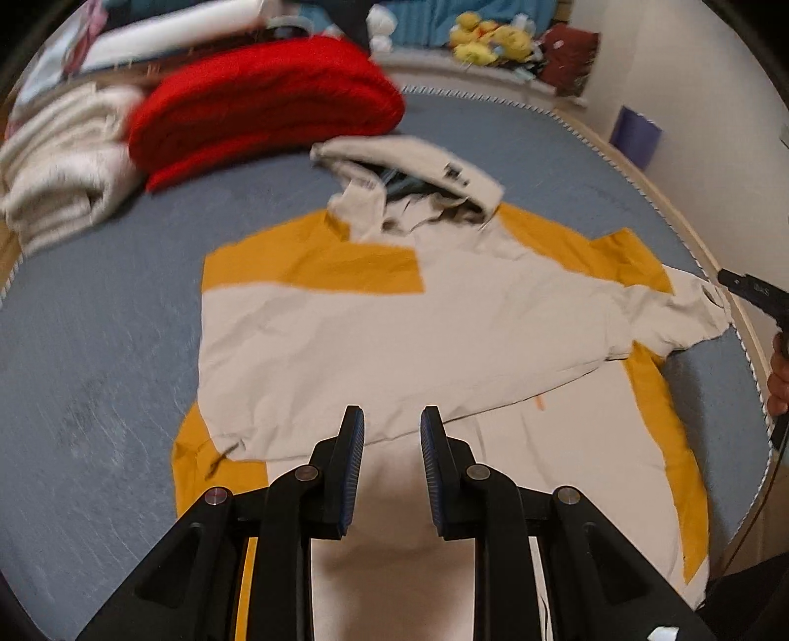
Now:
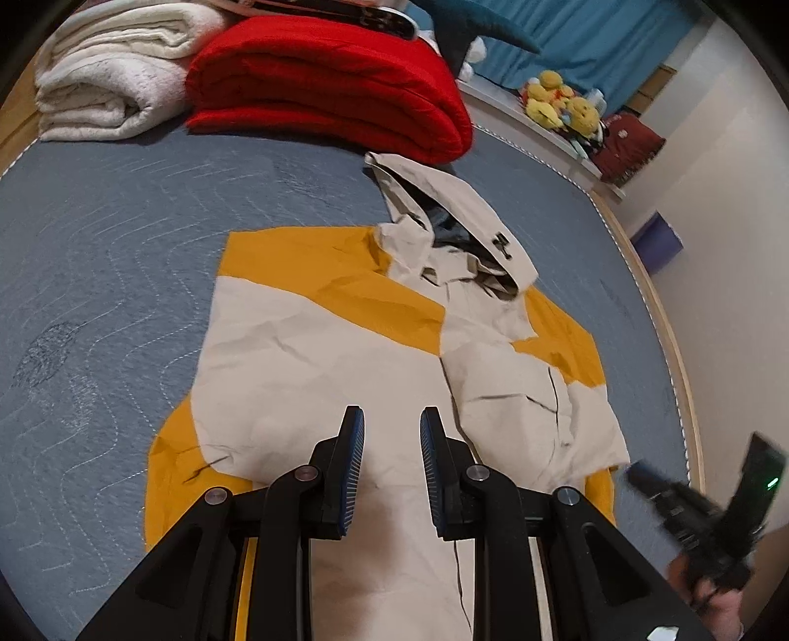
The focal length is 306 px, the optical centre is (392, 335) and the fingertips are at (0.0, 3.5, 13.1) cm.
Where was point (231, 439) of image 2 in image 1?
[237, 425]
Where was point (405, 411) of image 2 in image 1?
[403, 351]
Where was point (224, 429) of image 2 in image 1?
[229, 418]
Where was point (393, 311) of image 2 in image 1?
[363, 269]
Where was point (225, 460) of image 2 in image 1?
[237, 447]
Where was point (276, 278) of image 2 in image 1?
[248, 277]
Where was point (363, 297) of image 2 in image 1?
[329, 265]
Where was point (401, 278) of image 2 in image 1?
[363, 238]
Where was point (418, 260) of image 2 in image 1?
[375, 217]
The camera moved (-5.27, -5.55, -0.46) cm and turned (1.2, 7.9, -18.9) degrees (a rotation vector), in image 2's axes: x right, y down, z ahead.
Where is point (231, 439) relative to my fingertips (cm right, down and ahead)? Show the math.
Match in image 1: (237, 425)
Lens distortion: large, but it mostly cancels out here
Corrected for the turn = (237, 425) rotated by (-1.2, -7.9, 18.9) degrees = (154, 373)
Shift in x = 154 - 231 = -77 px
Pixels from centre = 154 - 392 = -238 px
Depth = (focal length * move right - pixels from centre * move ahead) / shift = (306 * (-5.27) - (-238) * (-0.46)) / (-77) = (-1612.62 - 109.48) / (-77) = -1722.1 / (-77) = 22.4 cm
Right of the camera: about -13.8 cm
Down from the camera: about 8.8 cm
From the fingertips = (right, down, depth) - fingertips = (-13.8, 8.8, 22.4) - (0.0, 3.5, 13.1) = (-13.8, 5.3, 9.3) cm
Between the fingers? no
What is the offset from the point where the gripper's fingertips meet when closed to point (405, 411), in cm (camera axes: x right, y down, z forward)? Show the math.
Match in image 1: (403, 351)
Lens distortion: small
Corrected for the turn = (403, 351) rotated by (-1.2, -7.9, 18.9) degrees = (355, 353)
Shift in y = 353 - 411 = -58 px
Pixels from centre = 353 - 335 = 18 px
Depth = (focal length * move down - pixels from centre * move ahead) / shift = (306 * (-5.55) - 18 * (-0.46)) / (-58) = (-1698.3 - (-8.28)) / (-58) = -1690.02 / (-58) = 29.1 cm
Right of the camera: about 1.2 cm
Down from the camera: about 7.4 cm
From the fingertips = (right, down, depth) - fingertips = (1.2, 7.4, 29.1) - (0.0, 3.5, 13.1) = (1.2, 3.9, 16.0) cm
Between the fingers? no
